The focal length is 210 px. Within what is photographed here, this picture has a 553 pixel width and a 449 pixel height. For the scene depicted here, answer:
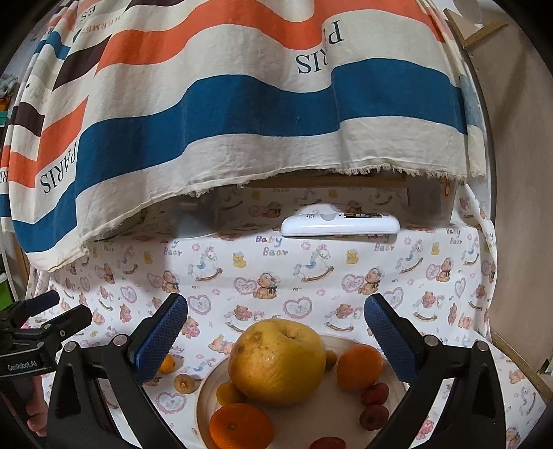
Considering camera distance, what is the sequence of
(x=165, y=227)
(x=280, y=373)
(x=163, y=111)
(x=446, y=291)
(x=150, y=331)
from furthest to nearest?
(x=165, y=227) > (x=446, y=291) > (x=163, y=111) > (x=280, y=373) > (x=150, y=331)

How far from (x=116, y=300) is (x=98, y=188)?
230mm

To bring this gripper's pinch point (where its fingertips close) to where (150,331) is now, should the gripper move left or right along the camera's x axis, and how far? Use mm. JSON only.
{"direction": "left", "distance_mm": 53}

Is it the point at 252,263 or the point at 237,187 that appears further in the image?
the point at 237,187

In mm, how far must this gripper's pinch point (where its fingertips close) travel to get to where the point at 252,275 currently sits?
124

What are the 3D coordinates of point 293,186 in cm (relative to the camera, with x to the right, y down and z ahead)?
(3.0, -8.3, 37.0)

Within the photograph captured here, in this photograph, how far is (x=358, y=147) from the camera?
0.180 meters

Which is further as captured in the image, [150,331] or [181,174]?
[181,174]

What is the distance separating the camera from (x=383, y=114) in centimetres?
15.5

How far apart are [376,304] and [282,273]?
15.9cm

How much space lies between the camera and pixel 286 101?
23.3cm

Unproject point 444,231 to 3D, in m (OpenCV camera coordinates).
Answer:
(0.236, -0.002, 0.230)

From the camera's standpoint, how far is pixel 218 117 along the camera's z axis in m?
0.167

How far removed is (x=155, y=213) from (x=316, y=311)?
0.335 m

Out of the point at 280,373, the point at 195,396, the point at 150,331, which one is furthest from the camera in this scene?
the point at 195,396

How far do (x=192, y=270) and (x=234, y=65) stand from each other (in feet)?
0.788

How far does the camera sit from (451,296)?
227 millimetres

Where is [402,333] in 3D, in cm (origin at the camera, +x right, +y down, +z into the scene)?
(5.1, 4.1, 6.8)

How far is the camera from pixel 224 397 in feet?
0.483

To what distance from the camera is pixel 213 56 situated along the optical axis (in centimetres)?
14.8

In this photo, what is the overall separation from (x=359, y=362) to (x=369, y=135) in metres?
0.212

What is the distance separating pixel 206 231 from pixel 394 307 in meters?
0.280

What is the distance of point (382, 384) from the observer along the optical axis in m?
0.145

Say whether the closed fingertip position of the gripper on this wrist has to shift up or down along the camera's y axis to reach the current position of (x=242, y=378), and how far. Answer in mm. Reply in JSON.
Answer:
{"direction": "down", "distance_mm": 83}

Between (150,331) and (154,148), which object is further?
(154,148)

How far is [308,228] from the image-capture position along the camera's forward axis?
234mm

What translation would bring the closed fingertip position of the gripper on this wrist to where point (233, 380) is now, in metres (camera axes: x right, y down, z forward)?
(-0.039, 0.091, 0.020)
